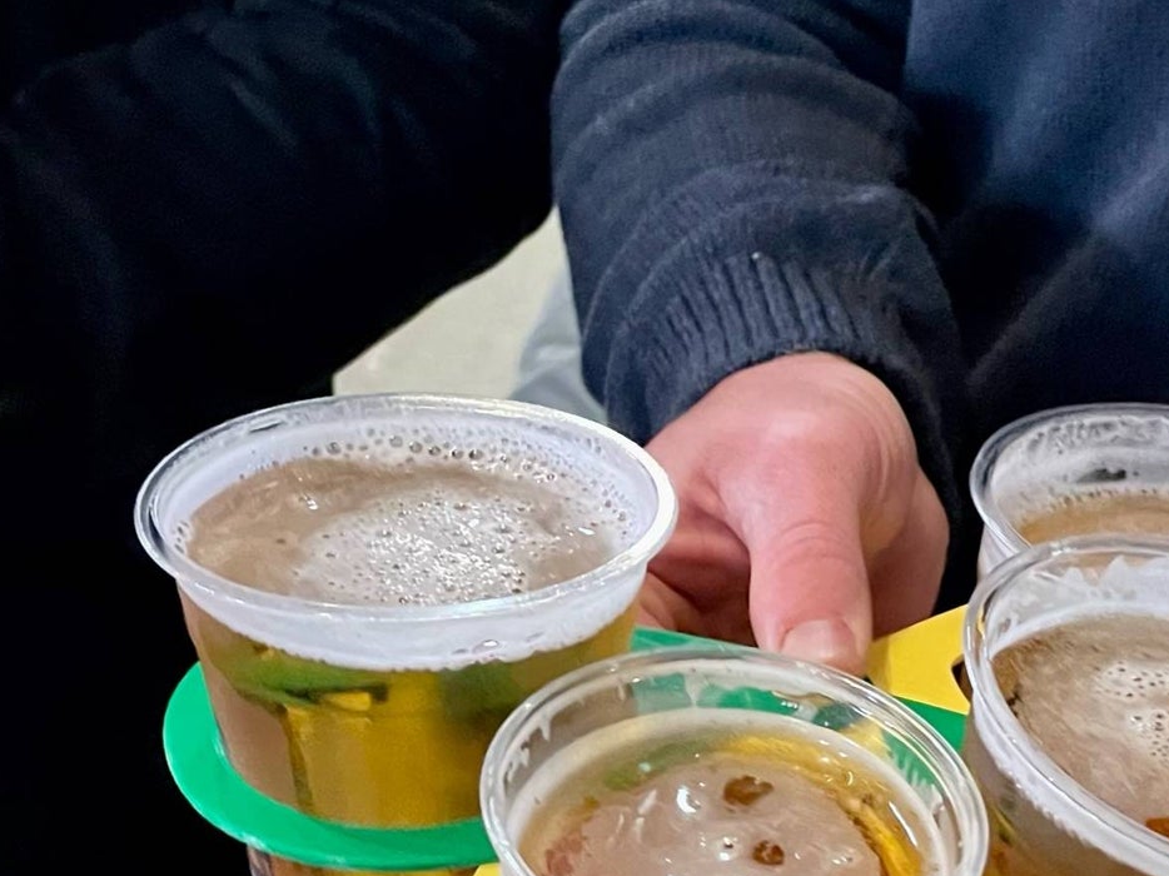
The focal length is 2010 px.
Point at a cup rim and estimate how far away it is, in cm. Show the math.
Position in the image: (398, 612)
Opposite edges: (133, 514), (678, 506)
Apparent size = √((678 - 133)² + (514 - 506)²) = 545 px
True size ≈ 10.3 cm
Distance = focal length × true size / apparent size = 2010 × 10.3 / 545 = 38.0 cm
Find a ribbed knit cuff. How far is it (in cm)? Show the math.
Position in the image: (764, 329)
Opposite edges: (630, 333), (926, 358)
Apparent size = √((926 - 630)² + (358 - 333)²) = 297 px
True size ≈ 6.9 cm
Distance = focal length × true size / apparent size = 2010 × 6.9 / 297 = 46.7 cm
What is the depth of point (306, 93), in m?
0.493
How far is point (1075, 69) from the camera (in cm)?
47.3
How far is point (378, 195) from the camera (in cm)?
51.2
